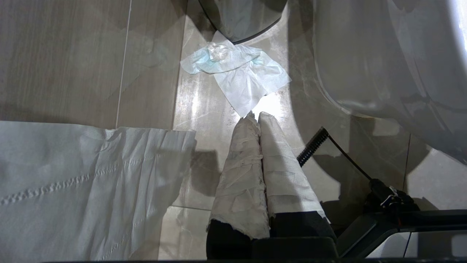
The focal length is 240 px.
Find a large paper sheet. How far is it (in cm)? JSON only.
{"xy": [91, 182], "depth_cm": 11.6}
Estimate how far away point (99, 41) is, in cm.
28.8
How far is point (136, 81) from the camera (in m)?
0.392
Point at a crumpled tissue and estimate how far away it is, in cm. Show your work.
Pixel: (236, 76)
Edges: (206, 46), (266, 94)
Size in the image = √((266 - 206)² + (94 - 46)²) = 77 px
True size ≈ 19.7 cm
Distance from the camera = focal length × true size / size in the image = 240 × 19.7 / 77 = 61.4 cm
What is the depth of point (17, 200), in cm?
7.7
